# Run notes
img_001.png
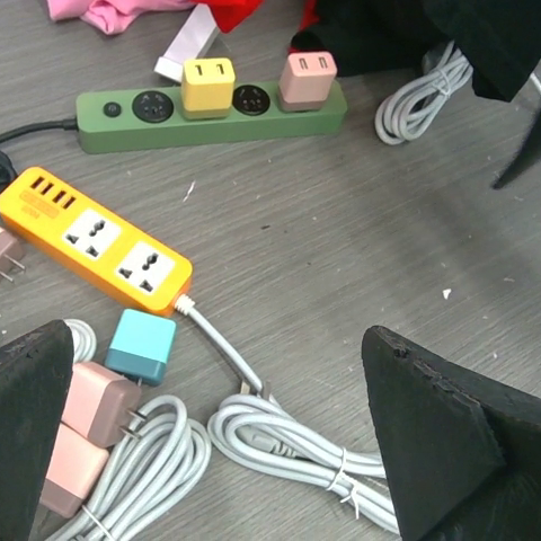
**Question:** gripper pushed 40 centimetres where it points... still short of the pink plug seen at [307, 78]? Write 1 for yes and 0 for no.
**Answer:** 0

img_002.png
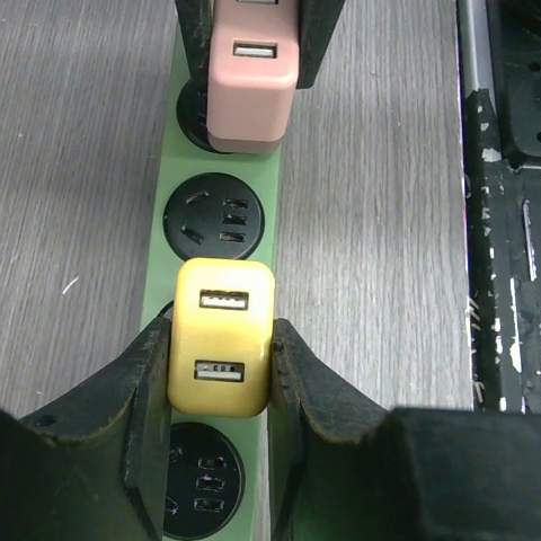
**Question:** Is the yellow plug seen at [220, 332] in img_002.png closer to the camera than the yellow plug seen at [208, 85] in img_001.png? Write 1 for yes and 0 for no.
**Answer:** 1

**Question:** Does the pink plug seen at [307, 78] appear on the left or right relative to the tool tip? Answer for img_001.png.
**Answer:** right

